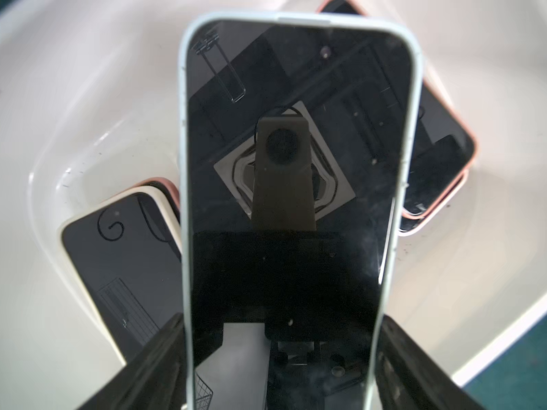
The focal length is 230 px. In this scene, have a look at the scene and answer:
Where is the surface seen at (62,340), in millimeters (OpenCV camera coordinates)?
(-146, 88, 168)

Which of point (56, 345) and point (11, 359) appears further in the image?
point (56, 345)

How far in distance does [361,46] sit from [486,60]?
128 mm

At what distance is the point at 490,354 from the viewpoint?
12.8cm

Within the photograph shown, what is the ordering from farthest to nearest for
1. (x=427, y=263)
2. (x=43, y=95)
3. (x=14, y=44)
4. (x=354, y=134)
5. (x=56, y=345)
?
(x=427, y=263) → (x=56, y=345) → (x=43, y=95) → (x=14, y=44) → (x=354, y=134)

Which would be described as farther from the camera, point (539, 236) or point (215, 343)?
point (539, 236)

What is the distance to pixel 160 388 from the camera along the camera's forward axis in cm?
7.3

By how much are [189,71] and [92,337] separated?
20.4 cm

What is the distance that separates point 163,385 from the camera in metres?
0.07

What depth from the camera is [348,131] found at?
79 mm

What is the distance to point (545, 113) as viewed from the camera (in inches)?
4.97

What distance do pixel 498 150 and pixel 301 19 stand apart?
17.5 cm

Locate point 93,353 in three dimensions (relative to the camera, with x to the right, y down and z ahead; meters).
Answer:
(-0.133, 0.103, 0.178)

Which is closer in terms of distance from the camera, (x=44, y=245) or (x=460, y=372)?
(x=460, y=372)

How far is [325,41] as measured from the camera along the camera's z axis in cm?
7.3

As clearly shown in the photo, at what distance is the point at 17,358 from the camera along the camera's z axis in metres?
0.14

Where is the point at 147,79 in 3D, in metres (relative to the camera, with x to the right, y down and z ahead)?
(-0.093, -0.087, 0.171)

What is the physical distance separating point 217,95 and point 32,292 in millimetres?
195

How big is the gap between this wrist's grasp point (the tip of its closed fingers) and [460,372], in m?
0.12

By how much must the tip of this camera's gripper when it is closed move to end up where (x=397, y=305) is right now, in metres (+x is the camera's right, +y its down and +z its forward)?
(0.098, 0.029, 0.089)

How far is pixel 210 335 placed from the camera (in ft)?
0.31

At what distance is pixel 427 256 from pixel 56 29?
286mm

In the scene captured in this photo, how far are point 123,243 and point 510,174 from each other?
0.27 m

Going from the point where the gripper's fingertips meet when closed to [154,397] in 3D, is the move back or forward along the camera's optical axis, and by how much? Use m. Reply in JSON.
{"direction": "back", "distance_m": 0.027}

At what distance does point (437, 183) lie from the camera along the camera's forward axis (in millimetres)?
166

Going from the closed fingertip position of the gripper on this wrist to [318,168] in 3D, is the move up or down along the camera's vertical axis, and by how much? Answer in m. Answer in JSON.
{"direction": "up", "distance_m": 0.060}

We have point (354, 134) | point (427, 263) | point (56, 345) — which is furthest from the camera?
point (427, 263)
